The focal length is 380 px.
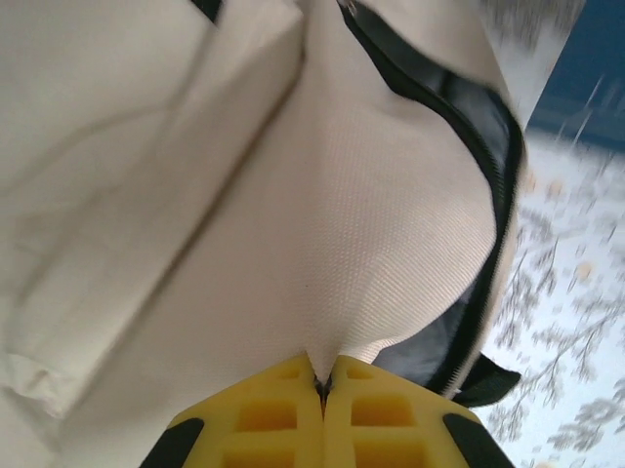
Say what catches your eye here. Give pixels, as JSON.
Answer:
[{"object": "backpack", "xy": [322, 245]}]

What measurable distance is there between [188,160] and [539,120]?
213 mm

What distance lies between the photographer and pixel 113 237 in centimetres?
21.9

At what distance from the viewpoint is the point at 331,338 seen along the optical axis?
0.094m

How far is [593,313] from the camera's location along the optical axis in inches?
9.31

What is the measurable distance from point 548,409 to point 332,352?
0.730ft

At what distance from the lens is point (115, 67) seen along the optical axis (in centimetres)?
20.7

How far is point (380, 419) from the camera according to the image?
7.2 cm

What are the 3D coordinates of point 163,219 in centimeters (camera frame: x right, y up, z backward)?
(-8.7, 0.8, -21.8)

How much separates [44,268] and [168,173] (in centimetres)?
9.1

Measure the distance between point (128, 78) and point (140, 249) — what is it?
9.6 cm

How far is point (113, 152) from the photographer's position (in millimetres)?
217

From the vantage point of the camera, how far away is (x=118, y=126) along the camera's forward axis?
8.46 inches

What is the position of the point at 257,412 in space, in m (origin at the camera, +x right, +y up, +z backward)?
(-0.011, -0.034, -0.071)

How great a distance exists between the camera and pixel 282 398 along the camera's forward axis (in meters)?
0.071
